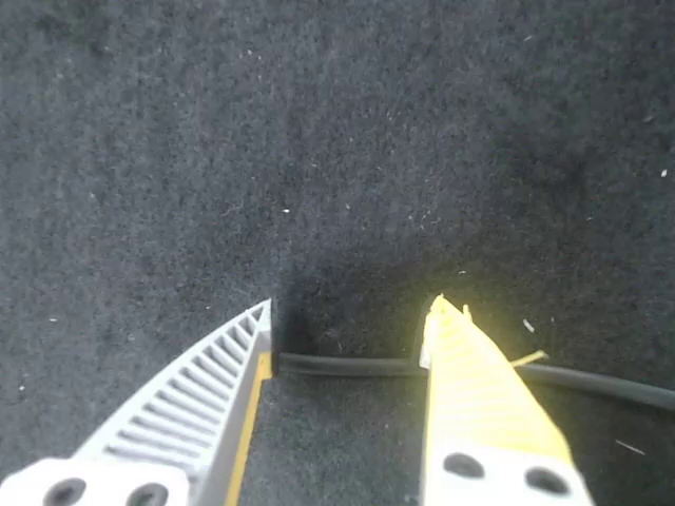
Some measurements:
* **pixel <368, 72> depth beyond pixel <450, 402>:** 3.4 cm
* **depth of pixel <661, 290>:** 11.7 cm
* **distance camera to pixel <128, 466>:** 7.1 cm
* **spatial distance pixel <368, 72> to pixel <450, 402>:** 8.1 cm
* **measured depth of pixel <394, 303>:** 12.4 cm
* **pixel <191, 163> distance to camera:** 12.7 cm
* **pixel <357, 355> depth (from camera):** 12.6 cm
